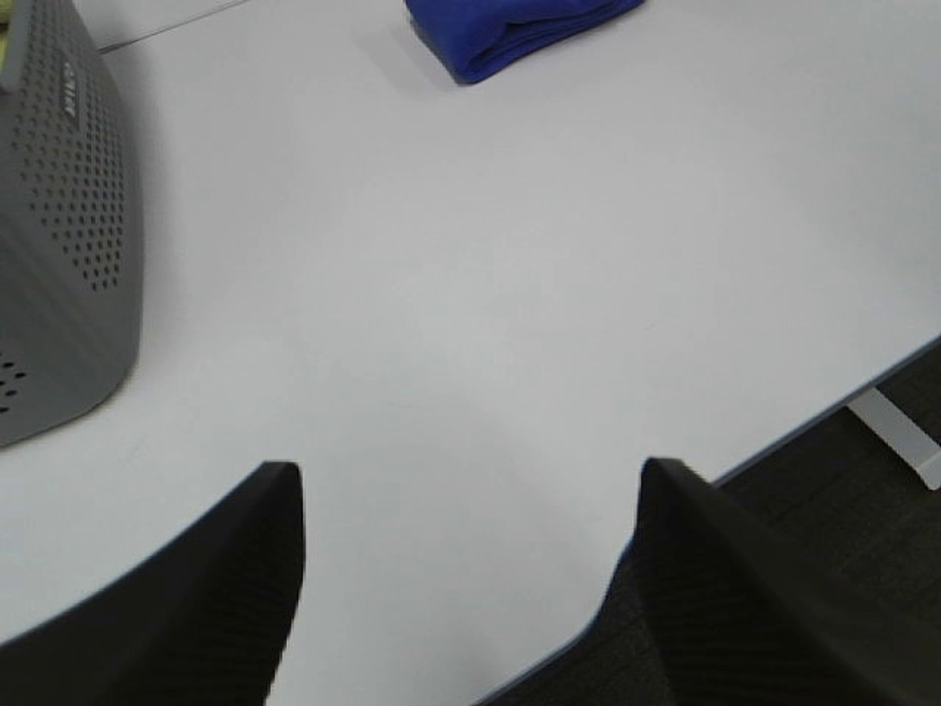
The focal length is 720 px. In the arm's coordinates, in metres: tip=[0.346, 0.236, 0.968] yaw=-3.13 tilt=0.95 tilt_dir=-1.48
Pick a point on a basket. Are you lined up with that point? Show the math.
Basket: pixel (59, 250)
Going straight down, the gripper lands at: (506, 694)
Error right in the image ≈ -0.215 m
Error up in the image ≈ 0.188 m
Image right, in the arm's axes = (cos(yaw), sin(yaw)) = (cos(-3.13), sin(-3.13)) = (-1.000, -0.012)
Image up, in the arm's axes = (-sin(yaw), cos(yaw)) = (0.012, -1.000)
Move = error right × image right + error up × image up = -0.215 × (-1.000, -0.012) + 0.188 × (0.012, -1.000) = (0.217, -0.185) m
Goal = tip + move = (0.346, 0.236) + (0.217, -0.185) = (0.563, 0.051) m
Distance to move = √(0.217² + (-0.185)²) = 0.285 m
Lined up (within 0.02 m)? 0.285 ≥ 0.02, so no
